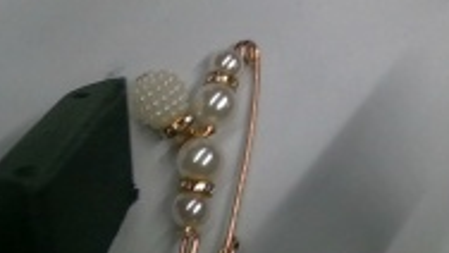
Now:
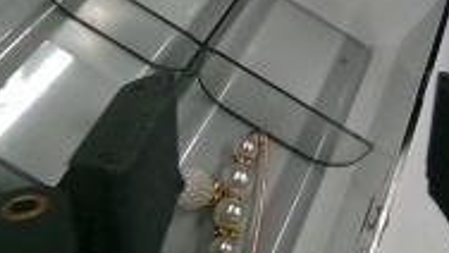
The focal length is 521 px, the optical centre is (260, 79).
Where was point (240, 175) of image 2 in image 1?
moved
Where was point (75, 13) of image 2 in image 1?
out of view
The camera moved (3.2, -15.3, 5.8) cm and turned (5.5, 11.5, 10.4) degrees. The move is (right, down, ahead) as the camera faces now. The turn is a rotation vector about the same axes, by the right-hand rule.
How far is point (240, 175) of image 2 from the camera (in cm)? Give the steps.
In image 1: it moved, so can't triangulate
Depth by eye: about 16.5 cm
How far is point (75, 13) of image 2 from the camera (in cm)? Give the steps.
In image 1: out of view, so can't triangulate
Depth by eye: about 17.3 cm
